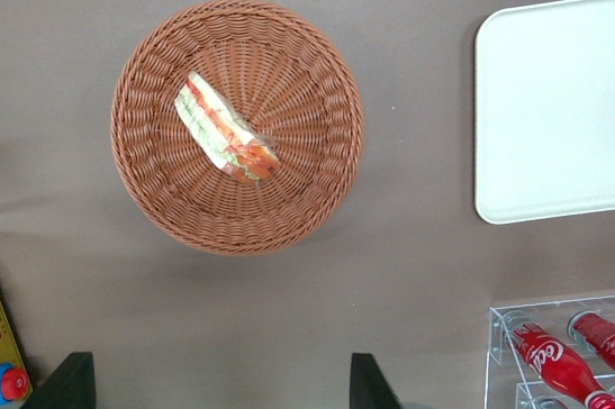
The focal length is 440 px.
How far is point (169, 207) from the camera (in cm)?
55.2
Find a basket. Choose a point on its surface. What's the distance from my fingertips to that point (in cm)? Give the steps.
Where the fingertips would meet: at (225, 360), depth ~ 16.3 cm
Basket: at (273, 65), depth ~ 52.5 cm
Ahead = object depth - fingertip depth = 52.5 - 16.3 = 36.2 cm
Right of the fingertips ~ 3.1 cm
Down from the fingertips ~ -23.9 cm
Straight-line distance = sqrt(ahead**2 + right**2 + down**2) = sqrt(36.2**2 + 3.1**2 + (-23.9)**2) = 43.5 cm
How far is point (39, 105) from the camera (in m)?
0.552
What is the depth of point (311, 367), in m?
0.654
